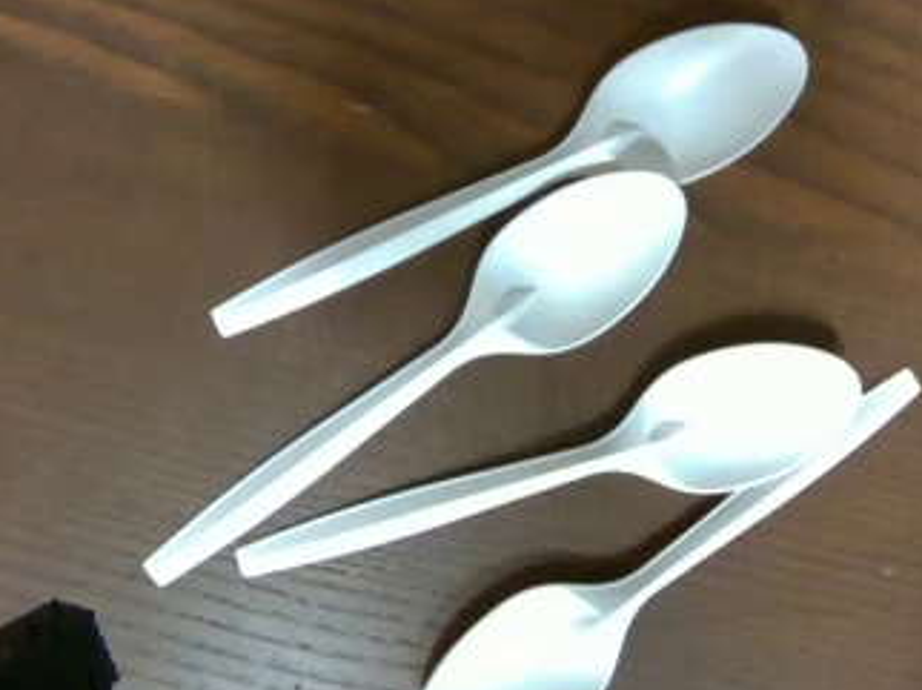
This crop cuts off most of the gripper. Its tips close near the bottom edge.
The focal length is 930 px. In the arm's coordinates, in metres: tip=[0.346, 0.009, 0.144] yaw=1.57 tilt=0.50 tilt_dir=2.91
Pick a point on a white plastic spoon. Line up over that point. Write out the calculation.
White plastic spoon: at (576, 256)
Going straight down, the gripper lands at: (451, 470)
Error right in the image ≈ 0.031 m
Error up in the image ≈ 0.057 m
Image right, in the arm's axes = (cos(yaw), sin(yaw)) = (cos(1.57), sin(1.57)) = (0.001, 1.000)
Image up, in the arm's axes = (-sin(yaw), cos(yaw)) = (-1.000, 0.001)
Move = error right * image right + error up * image up = 0.031 * (0.001, 1.000) + 0.057 * (-1.000, 0.001) = (-0.057, 0.031) m
Target = tip + move = (0.346, 0.009) + (-0.057, 0.031) = (0.289, 0.040) m
Length of the move = sqrt((-0.057)^2 + 0.031^2) = 0.065 m
Lined up to begin with (within 0.02 m)? 0.065 >= 0.02, so no
